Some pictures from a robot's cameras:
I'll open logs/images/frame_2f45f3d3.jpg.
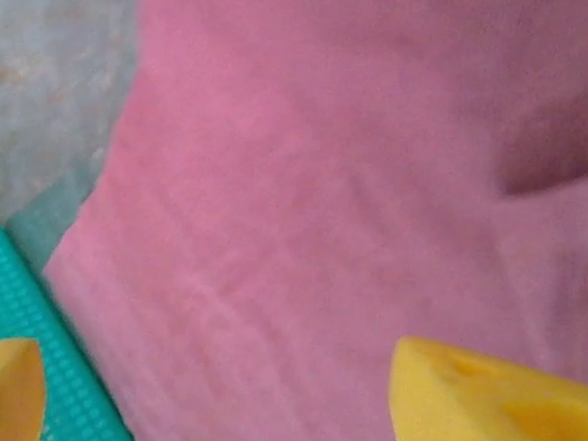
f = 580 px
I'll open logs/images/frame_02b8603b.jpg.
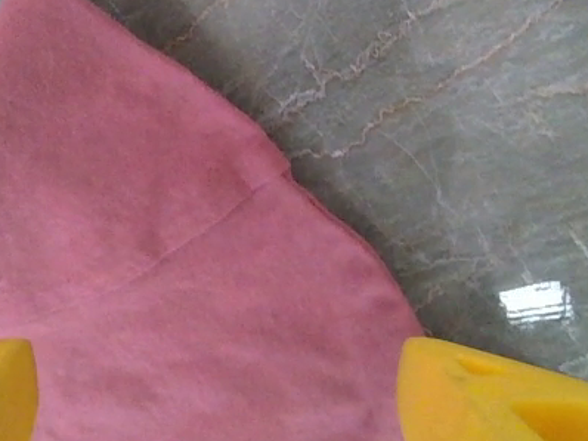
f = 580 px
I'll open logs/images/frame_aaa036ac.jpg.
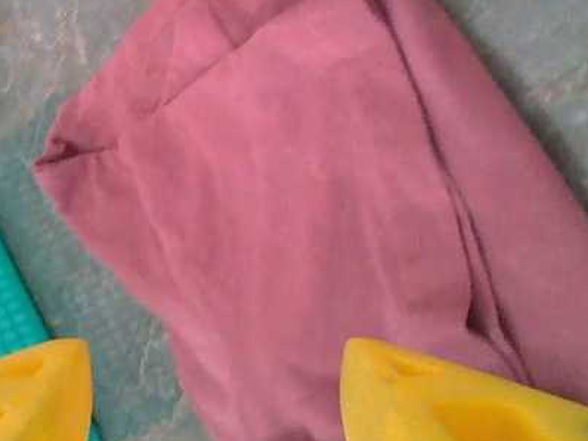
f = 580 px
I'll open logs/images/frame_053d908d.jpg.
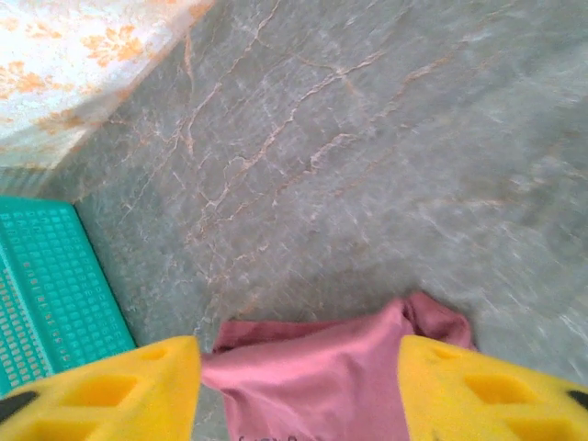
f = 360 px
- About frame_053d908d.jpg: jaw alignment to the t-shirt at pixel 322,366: right: 1.8 centimeters, down: 13.6 centimeters
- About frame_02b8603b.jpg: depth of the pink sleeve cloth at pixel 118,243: 15.1 centimeters
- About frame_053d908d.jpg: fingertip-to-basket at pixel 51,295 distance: 42.6 centimeters
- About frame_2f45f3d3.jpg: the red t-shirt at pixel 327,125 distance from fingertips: 11.2 centimeters
